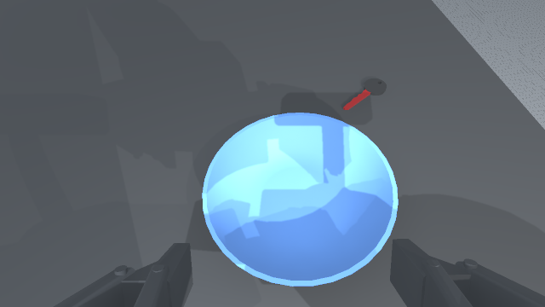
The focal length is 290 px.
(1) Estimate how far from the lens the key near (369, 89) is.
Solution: 285 mm
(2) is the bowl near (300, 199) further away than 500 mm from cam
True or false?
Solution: false
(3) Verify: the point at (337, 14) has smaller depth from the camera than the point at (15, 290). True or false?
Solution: false
